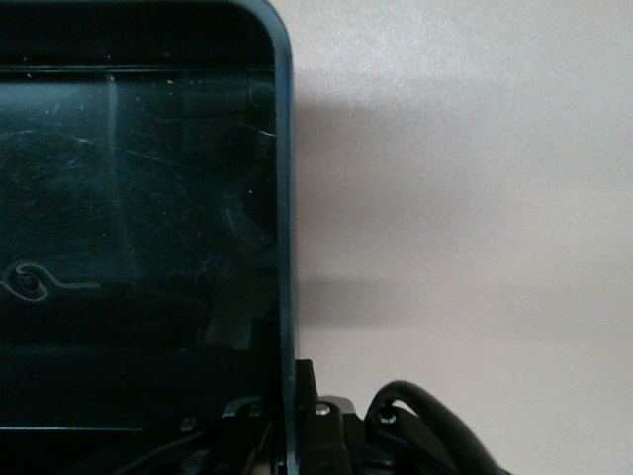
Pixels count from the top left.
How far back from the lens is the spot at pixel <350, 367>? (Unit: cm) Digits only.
22.7
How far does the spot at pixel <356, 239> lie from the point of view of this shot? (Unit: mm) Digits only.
199
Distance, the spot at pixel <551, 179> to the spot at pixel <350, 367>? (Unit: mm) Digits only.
148
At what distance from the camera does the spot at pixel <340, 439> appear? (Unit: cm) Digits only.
9.7
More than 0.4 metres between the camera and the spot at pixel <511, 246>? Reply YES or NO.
NO
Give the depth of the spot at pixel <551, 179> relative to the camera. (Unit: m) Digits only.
0.187
